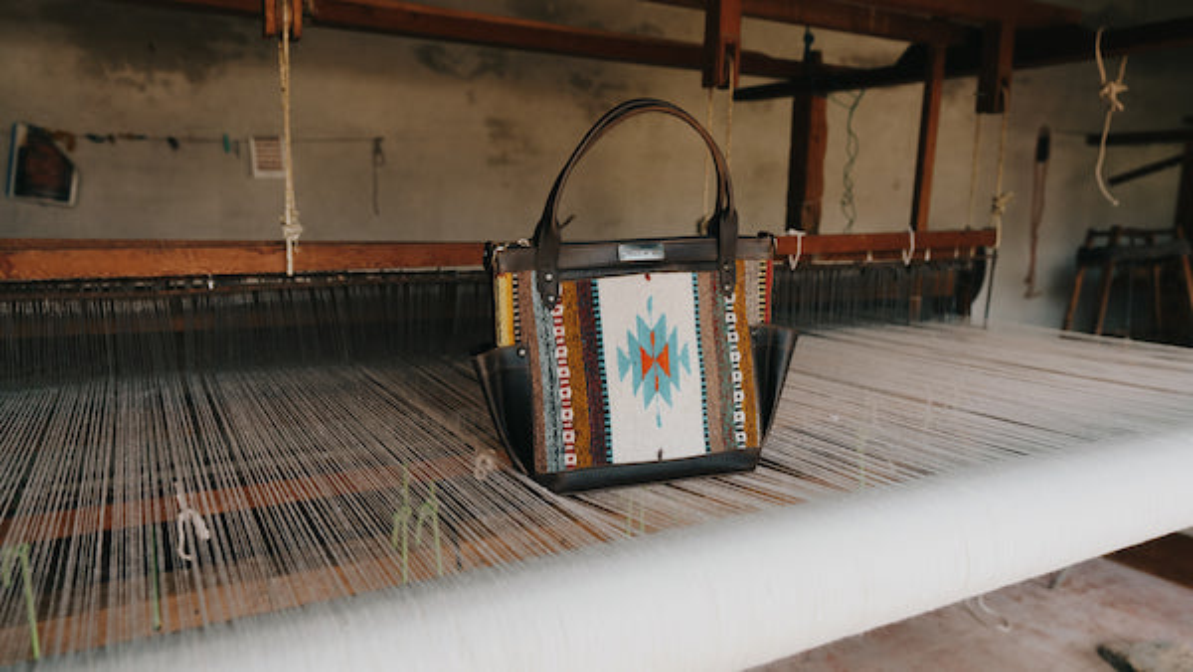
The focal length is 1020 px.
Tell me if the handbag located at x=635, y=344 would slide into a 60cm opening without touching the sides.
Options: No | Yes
Yes
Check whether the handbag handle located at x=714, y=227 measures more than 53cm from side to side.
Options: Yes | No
No
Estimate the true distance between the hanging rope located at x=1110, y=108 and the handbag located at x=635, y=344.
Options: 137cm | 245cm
137cm
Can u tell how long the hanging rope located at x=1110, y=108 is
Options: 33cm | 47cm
33cm
